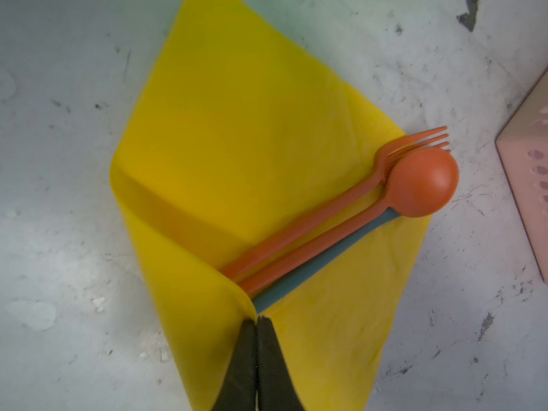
Pixel (x=106, y=191) is at a depth of 92 millimetres.
The utensils at (x=339, y=228) have a depth from the camera of 141 millimetres.
Of pixel (x=455, y=376) and pixel (x=57, y=258), the camera is farther from pixel (x=455, y=376).
Pixel (x=54, y=101) appears at a camera distance of 81 millimetres.
The photo places pixel (x=172, y=42) at a depth of 95 millimetres.
As the crow flies, pixel (x=54, y=101) to the utensils at (x=339, y=228) is 145 millimetres.
Pixel (x=495, y=329) and pixel (x=343, y=318) are 198 millimetres apart.
